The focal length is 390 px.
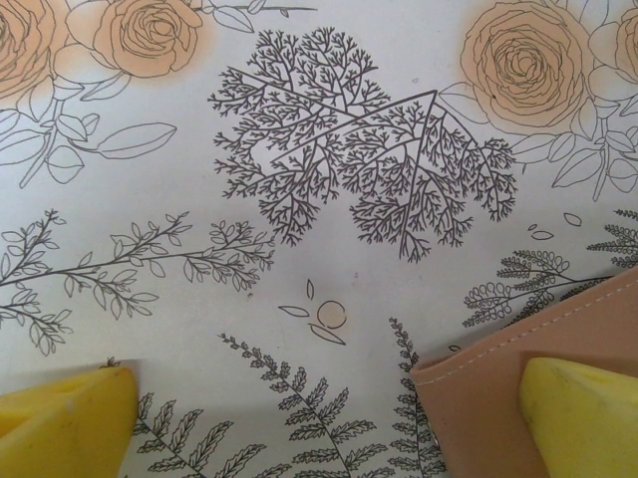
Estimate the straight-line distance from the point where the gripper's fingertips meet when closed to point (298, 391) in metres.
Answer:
0.01

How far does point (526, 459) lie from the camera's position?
3.74 inches

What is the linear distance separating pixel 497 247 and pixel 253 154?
0.07 meters

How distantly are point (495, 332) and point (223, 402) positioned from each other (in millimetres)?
70

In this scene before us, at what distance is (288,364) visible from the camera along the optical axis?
0.10m

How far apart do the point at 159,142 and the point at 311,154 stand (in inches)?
1.57

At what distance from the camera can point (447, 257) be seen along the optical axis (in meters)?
0.10

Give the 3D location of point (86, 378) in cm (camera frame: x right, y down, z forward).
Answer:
(-5.1, 3.0, 8.4)

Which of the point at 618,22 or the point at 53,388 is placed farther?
the point at 618,22

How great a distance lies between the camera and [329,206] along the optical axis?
0.337 feet

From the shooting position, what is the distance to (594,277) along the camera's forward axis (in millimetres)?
106

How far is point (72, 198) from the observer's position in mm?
98

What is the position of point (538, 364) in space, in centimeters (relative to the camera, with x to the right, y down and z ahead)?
(4.9, 2.9, 8.8)

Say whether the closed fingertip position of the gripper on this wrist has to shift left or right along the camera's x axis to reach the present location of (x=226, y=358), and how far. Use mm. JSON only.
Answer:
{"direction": "left", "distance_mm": 26}

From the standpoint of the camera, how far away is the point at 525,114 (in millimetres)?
109

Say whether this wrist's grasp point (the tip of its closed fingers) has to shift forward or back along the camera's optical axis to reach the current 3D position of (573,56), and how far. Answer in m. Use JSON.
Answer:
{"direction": "forward", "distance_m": 0.019}

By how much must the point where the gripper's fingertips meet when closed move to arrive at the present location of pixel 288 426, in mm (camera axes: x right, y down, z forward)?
(-10, 12, 3)

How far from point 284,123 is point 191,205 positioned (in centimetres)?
3.3

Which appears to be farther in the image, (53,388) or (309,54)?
(309,54)

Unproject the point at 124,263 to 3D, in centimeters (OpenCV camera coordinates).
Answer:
(-5.0, 0.6, 9.8)

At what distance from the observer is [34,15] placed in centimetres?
10.2

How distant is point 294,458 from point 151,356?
4.4 centimetres

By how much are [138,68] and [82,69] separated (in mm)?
14

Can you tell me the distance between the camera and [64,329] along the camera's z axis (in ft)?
0.31
